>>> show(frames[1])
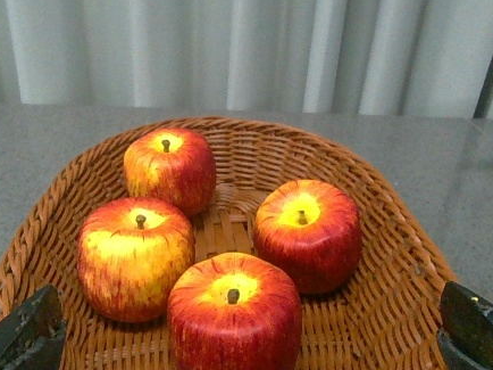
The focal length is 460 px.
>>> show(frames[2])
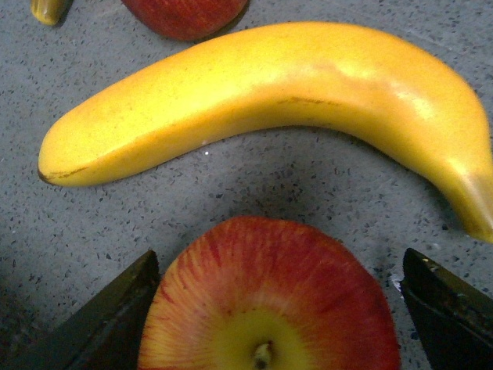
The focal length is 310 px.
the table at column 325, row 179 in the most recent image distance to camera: 0.14 meters
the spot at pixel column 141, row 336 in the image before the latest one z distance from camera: 0.26 meters
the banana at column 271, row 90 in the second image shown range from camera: 0.12 meters
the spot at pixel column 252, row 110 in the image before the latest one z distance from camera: 0.67 meters
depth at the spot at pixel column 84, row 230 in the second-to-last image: 0.25 meters
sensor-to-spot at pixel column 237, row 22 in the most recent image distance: 0.17 meters
